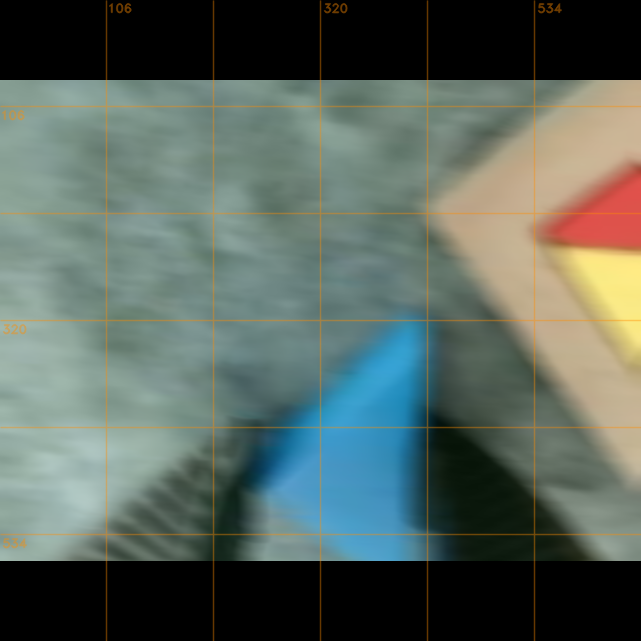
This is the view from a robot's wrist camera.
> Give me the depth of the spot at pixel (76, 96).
0.095 metres.
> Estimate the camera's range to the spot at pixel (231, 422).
0.115 metres.
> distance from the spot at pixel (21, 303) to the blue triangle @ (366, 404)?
0.048 metres.
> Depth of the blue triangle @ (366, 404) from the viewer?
0.105 metres.
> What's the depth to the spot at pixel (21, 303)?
0.106 metres.
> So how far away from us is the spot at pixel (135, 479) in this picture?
0.118 metres.
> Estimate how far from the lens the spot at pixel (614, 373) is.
0.103 metres.
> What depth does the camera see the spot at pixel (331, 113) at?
0.096 metres.
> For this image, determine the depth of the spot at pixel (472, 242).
0.096 metres.
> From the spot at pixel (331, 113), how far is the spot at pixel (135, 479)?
0.061 metres.
